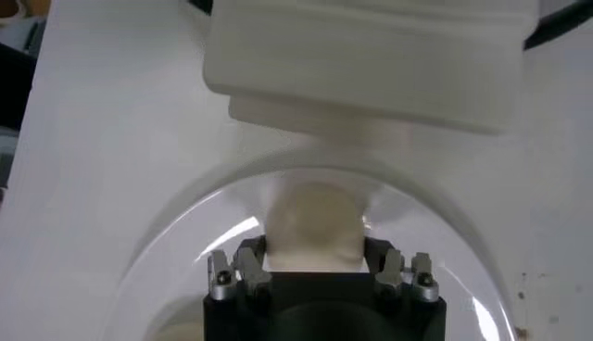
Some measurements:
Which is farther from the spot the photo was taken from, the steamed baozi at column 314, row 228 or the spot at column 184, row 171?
the spot at column 184, row 171

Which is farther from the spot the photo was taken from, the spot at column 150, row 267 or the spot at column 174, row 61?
the spot at column 174, row 61

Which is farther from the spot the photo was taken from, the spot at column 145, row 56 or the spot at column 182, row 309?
the spot at column 145, row 56

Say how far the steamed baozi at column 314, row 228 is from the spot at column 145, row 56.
22.0 centimetres

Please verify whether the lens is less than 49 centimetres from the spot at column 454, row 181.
yes

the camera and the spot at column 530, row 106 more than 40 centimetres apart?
no

